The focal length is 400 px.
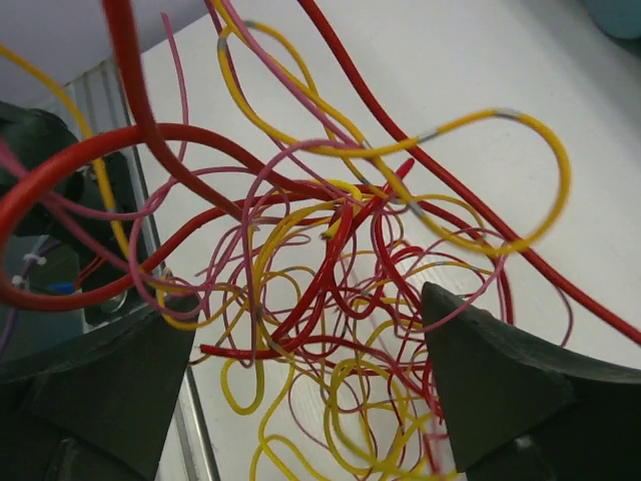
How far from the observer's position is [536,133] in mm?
315

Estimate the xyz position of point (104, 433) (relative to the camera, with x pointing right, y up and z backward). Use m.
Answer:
(-0.047, -0.041, -0.084)

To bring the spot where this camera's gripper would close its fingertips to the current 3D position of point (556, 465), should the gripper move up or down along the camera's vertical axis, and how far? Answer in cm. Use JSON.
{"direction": "down", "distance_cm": 1.9}

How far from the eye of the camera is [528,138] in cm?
31.5

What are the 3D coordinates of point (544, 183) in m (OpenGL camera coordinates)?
(0.167, 0.045, -0.296)

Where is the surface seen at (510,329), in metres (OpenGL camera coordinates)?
(0.046, -0.021, -0.097)

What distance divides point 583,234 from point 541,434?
0.834 feet

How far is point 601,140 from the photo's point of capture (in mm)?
297

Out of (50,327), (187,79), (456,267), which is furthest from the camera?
(187,79)

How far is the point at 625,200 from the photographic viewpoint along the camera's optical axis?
0.274m

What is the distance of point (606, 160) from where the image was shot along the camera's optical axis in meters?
0.289

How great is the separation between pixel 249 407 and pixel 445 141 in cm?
26.4

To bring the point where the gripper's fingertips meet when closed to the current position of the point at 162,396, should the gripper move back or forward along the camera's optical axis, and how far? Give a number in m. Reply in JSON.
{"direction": "back", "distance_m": 0.036}

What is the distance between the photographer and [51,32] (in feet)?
1.668

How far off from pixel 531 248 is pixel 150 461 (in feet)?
0.872

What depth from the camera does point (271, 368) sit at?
0.976 feet

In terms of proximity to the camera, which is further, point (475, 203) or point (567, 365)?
point (475, 203)

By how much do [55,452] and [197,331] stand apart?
0.888ft

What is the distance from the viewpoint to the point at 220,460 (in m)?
0.280

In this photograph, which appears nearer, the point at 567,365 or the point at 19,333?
the point at 567,365

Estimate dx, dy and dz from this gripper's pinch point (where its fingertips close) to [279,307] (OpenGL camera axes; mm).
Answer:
(-29, -32, -168)

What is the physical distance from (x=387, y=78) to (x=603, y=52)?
18.2 cm

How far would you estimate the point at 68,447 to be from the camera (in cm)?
7.2

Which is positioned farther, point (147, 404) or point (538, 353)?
point (147, 404)

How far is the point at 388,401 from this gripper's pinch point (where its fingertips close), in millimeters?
151

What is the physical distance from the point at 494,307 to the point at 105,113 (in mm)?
504

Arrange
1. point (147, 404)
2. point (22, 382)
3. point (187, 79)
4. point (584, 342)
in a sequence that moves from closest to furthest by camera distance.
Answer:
point (22, 382) → point (147, 404) → point (584, 342) → point (187, 79)
